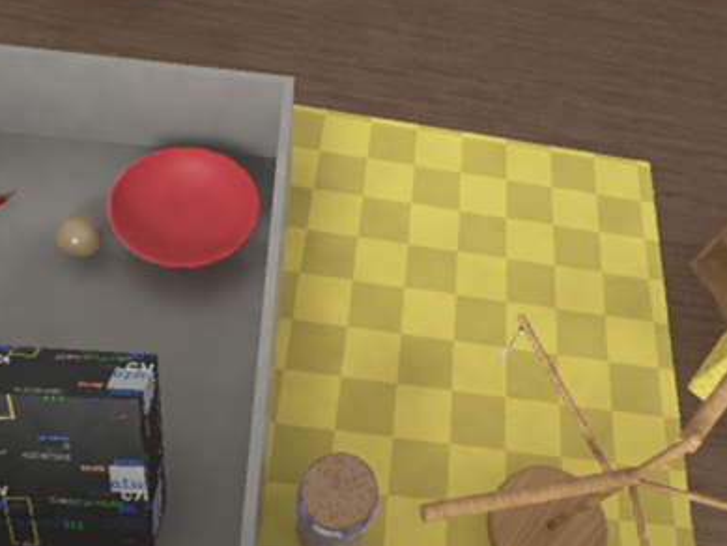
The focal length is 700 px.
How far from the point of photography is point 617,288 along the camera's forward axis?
0.799 metres

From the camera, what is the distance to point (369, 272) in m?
0.775

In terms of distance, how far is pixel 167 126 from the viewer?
0.801 m

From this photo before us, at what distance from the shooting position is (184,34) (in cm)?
224.3

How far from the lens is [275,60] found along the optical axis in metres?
2.229

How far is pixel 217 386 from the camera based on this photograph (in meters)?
0.685

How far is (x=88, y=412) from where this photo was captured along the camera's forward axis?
50.1 centimetres

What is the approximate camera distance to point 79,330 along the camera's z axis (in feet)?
2.302
